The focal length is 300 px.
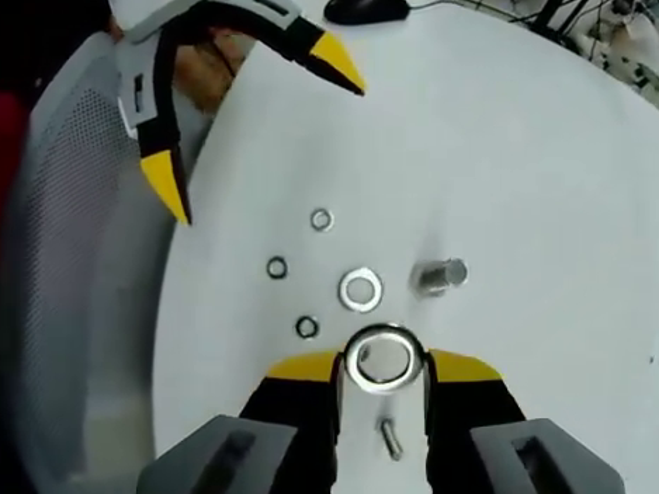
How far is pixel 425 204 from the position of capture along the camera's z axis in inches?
9.88

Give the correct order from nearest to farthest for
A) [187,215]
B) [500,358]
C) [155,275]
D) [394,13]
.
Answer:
[187,215] → [500,358] → [155,275] → [394,13]

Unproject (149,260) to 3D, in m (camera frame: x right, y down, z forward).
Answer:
(-0.179, 0.016, 0.257)

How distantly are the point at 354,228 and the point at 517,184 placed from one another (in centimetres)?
17.2

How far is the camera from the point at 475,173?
0.255 metres

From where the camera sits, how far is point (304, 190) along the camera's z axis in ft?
0.846

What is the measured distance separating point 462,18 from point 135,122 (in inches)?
16.61

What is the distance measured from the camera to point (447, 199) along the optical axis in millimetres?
251

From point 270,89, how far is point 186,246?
0.593 ft

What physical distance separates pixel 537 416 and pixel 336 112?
1.212ft

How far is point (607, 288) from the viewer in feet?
0.740

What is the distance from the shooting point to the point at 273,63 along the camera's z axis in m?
0.287

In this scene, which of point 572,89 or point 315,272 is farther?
point 572,89

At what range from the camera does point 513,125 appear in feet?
0.864

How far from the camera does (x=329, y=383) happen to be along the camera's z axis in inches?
3.35

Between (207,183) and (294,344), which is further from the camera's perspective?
(207,183)

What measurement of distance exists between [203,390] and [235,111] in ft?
0.893

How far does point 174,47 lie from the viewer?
0.149m

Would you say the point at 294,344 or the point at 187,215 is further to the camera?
the point at 294,344

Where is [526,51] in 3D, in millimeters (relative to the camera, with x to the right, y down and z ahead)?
(273, -279, 286)

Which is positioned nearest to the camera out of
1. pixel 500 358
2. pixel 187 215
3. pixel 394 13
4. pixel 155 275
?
pixel 187 215

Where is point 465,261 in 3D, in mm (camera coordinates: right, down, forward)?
(118, 14, 241)

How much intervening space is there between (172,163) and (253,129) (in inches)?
5.33
